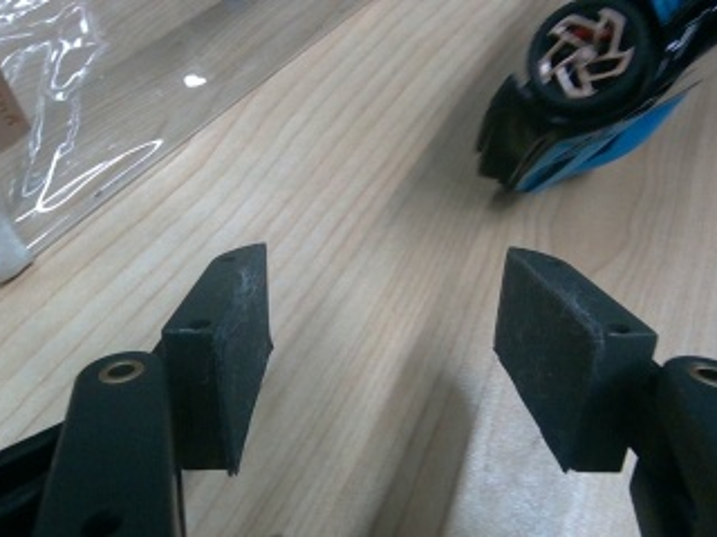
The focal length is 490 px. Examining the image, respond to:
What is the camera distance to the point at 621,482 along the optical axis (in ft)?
0.341

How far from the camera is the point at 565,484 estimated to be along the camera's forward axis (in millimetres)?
107

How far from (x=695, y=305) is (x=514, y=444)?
2.84 inches

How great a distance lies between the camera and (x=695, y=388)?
65 millimetres

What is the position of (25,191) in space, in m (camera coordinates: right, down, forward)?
(-0.093, -0.022, 0.132)

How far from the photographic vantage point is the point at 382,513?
9.9 cm

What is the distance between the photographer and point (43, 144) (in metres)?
0.142

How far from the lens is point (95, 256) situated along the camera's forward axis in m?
0.124

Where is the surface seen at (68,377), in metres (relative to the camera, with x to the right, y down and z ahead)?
(-0.065, 0.024, 0.106)

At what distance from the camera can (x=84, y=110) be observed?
0.499ft

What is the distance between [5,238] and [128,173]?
0.040 metres

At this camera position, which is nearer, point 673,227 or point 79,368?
point 79,368

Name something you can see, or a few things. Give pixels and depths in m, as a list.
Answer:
- toy car (606, 86): 0.108 m

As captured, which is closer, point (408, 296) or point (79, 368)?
point (79, 368)

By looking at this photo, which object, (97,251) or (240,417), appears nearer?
(240,417)

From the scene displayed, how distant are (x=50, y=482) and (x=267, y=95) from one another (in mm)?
145

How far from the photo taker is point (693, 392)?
0.209 ft

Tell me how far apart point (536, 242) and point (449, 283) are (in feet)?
0.106
